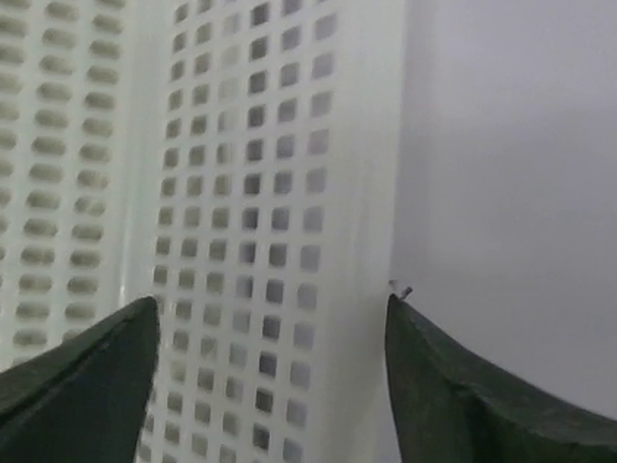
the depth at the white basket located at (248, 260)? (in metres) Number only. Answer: 0.171
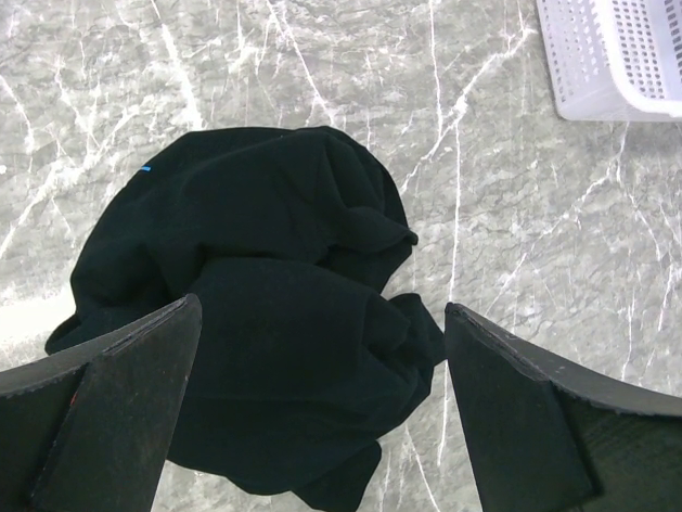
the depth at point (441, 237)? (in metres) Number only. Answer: 0.412
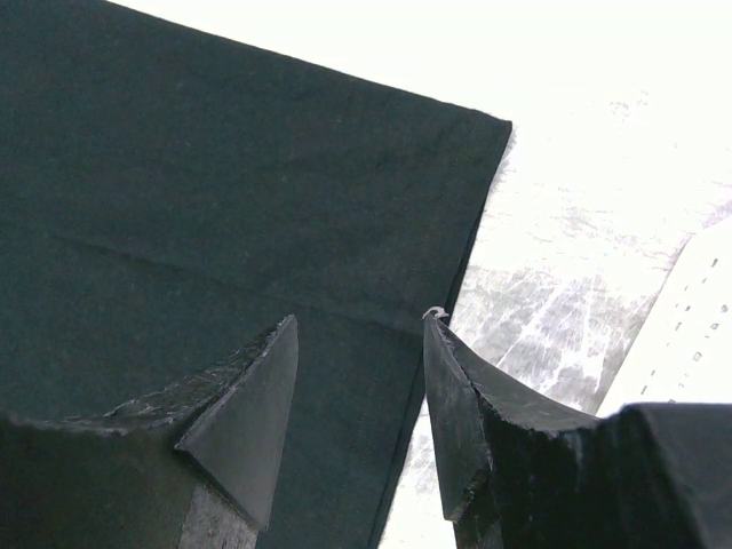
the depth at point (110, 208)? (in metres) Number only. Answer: 0.227
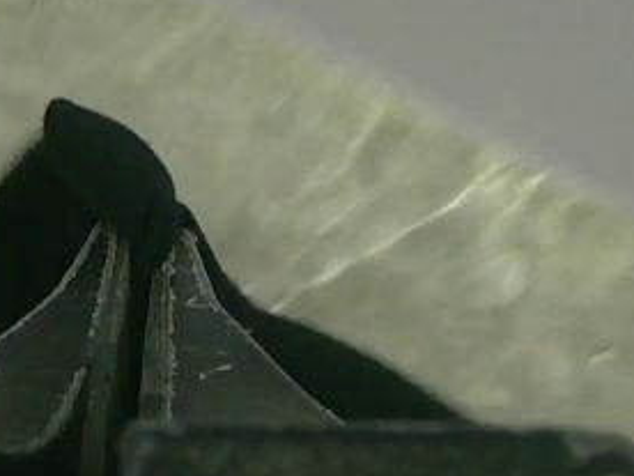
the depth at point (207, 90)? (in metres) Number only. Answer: 0.475
